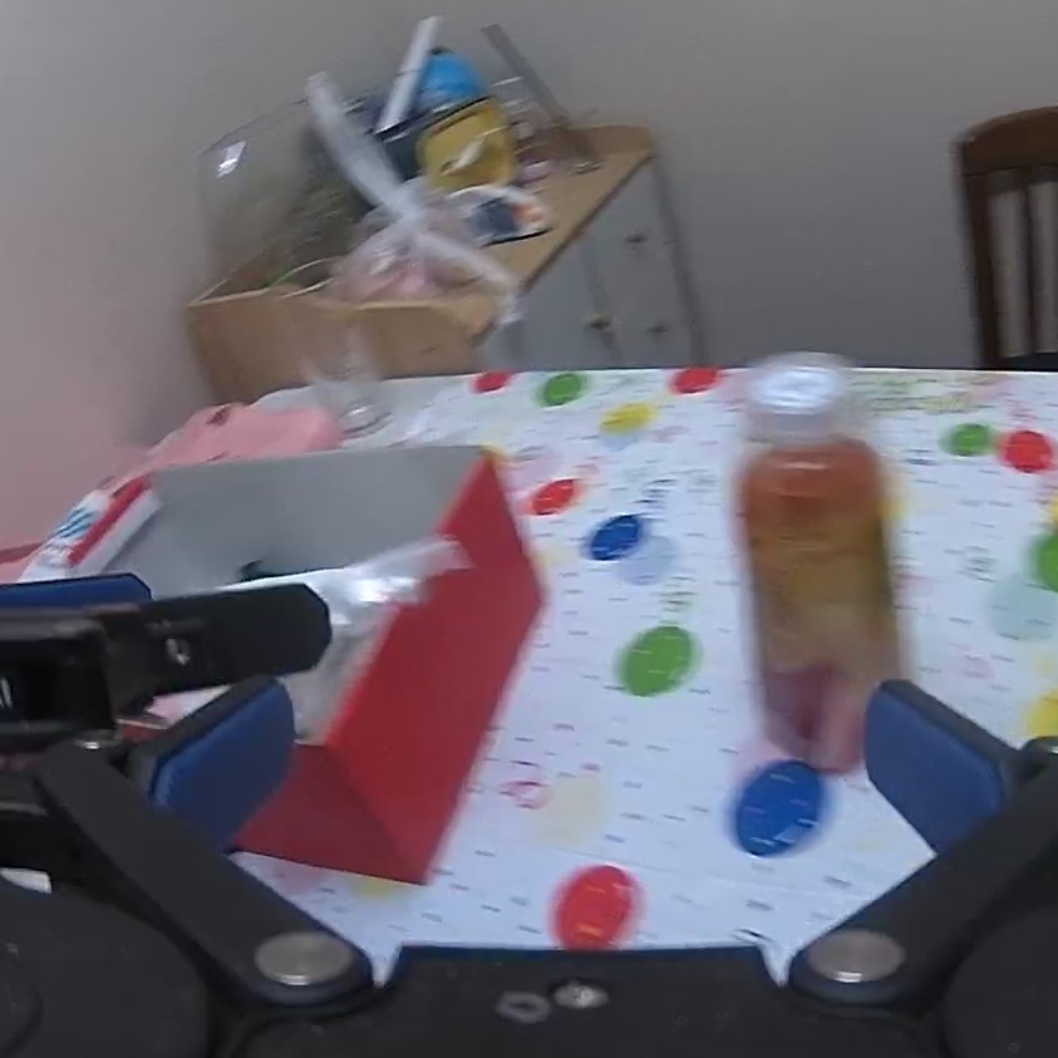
1. With sorted(objs, key=lambda o: -o.x), would the juice bottle at [810, 490] appear after or before a detection at the image's centre column?
before
2. Which half of the photo would you search to find the part of the box at [370, 796], right or left?
left
3. Which side edge of the image is the box at [370, 796] close to, left or right?
left
